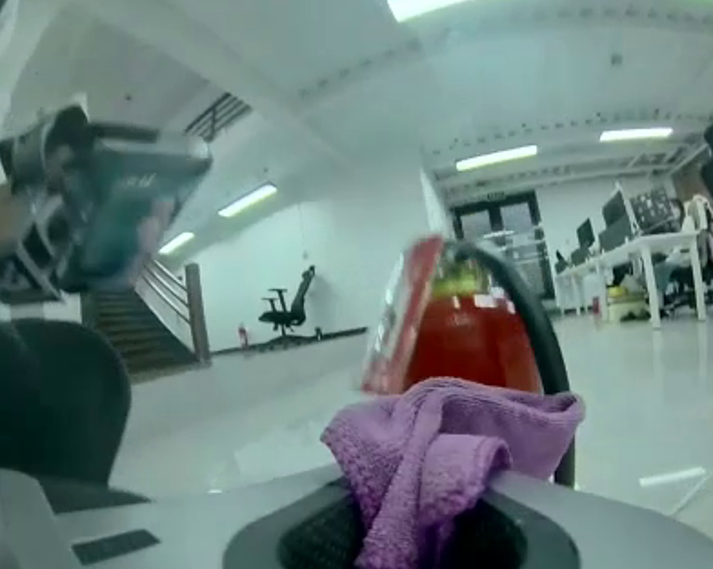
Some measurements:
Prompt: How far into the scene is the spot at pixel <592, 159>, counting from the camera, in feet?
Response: 11.1 ft

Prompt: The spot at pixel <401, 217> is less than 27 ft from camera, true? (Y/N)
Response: Y

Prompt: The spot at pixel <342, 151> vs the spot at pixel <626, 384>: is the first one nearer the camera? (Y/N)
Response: N

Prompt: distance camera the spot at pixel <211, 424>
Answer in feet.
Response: 4.6 ft

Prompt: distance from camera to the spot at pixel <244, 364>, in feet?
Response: 6.2 ft

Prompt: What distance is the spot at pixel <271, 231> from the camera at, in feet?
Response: 14.8 ft

